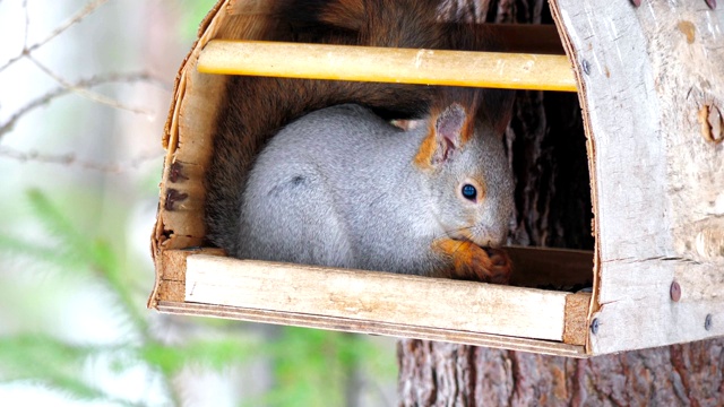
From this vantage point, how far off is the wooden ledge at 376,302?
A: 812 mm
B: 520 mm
A: 812 mm
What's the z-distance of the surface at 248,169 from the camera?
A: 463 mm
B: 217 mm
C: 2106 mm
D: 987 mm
D: 987 mm
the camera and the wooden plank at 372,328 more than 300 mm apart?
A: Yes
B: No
A: Yes
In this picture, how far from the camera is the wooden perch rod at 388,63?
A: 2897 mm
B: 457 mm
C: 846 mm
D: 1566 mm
C: 846 mm
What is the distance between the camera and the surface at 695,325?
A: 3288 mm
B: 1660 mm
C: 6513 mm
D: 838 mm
D: 838 mm
